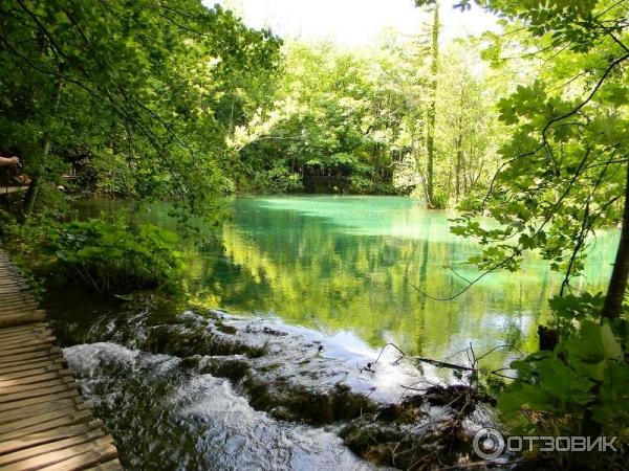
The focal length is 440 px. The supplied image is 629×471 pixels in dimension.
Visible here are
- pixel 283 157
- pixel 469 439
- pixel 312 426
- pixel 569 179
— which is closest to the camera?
pixel 569 179

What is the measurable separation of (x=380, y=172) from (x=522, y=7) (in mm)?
41815

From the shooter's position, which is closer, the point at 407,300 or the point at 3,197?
the point at 407,300

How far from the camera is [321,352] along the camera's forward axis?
5.26 meters

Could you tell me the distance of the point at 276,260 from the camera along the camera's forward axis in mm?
11188

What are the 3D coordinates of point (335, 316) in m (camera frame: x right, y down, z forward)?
(0.34, 1.29, 6.97)

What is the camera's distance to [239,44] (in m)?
3.71

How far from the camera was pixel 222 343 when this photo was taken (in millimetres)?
5363

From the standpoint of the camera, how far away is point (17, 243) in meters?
9.61

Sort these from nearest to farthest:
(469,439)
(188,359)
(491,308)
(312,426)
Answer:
1. (469,439)
2. (312,426)
3. (188,359)
4. (491,308)

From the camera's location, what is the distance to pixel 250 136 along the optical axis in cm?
2714

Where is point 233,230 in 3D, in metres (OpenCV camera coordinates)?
(-2.82, -0.16, 15.27)

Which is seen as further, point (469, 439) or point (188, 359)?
point (188, 359)

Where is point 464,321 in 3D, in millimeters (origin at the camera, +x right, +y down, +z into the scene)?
(2326, 1337, 6801)

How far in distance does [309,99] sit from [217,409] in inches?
1420

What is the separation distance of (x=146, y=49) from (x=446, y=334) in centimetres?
511

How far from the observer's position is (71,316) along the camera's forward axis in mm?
6043

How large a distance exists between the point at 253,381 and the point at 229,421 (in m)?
0.61

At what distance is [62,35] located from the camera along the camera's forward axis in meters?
2.75

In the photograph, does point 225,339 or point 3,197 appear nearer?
point 225,339

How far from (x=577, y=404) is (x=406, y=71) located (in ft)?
90.7

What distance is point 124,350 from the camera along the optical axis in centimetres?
530

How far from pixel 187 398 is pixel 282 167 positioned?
34.6 meters
